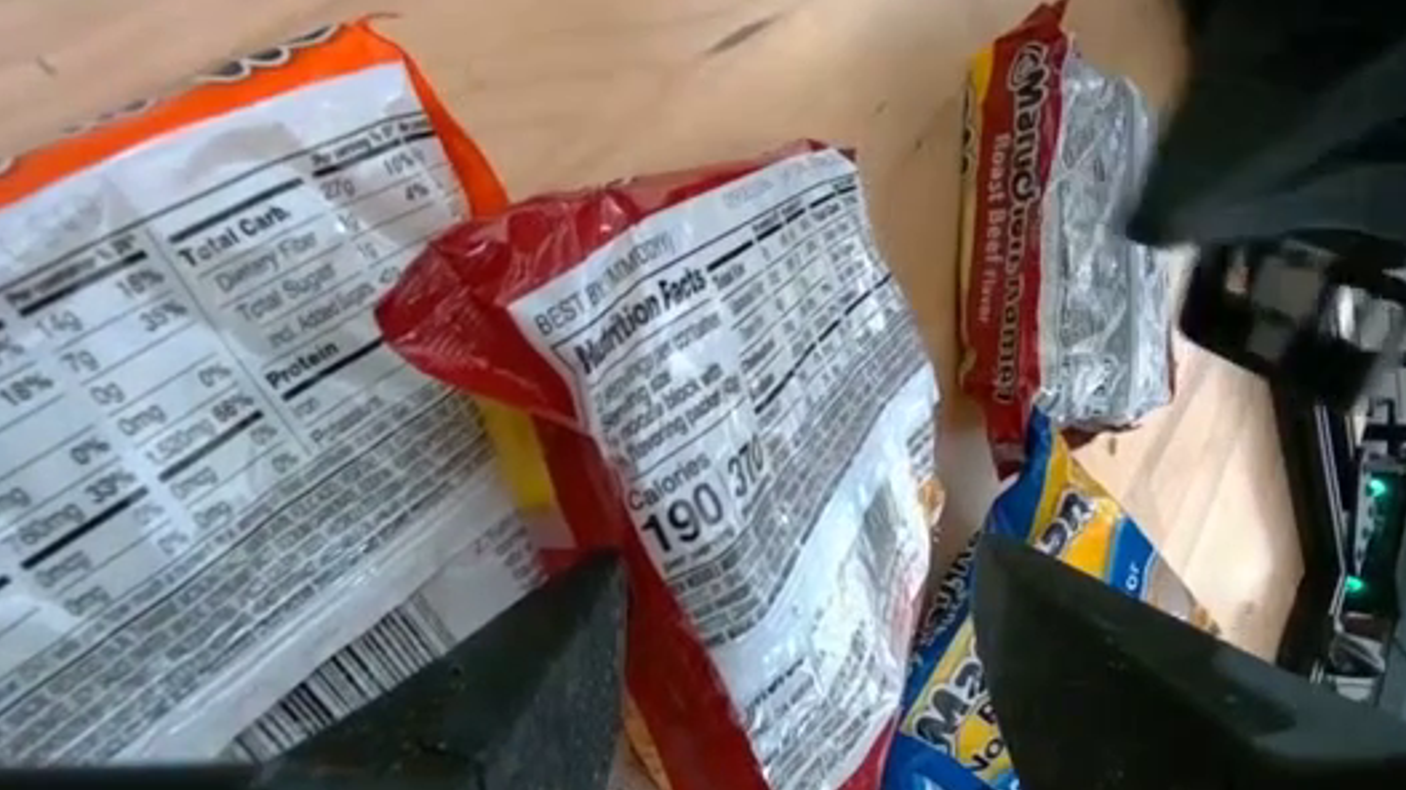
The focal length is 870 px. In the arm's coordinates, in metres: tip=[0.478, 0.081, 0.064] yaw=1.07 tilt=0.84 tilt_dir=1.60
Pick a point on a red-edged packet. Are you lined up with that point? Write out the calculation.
Red-edged packet: at (740, 476)
Where the gripper would land if lowered vertically: (701, 587)
Error right in the image: about 0.009 m
Error up in the image: about 0.015 m
Image right, in the arm's axes = (cos(yaw), sin(yaw)) = (cos(1.07), sin(1.07)) = (0.480, 0.877)
Image up, in the arm's axes = (-sin(yaw), cos(yaw)) = (-0.877, 0.480)
Move = error right * image right + error up * image up = 0.009 * (0.480, 0.877) + 0.015 * (-0.877, 0.480) = (-0.009, 0.015) m
New position = tip + move = (0.478, 0.081) + (-0.009, 0.015) = (0.469, 0.096) m
Distance to move = sqrt((-0.009)^2 + 0.015^2) = 0.017 m
Lined up (within 0.02 m)? 0.017 < 0.02, so yes
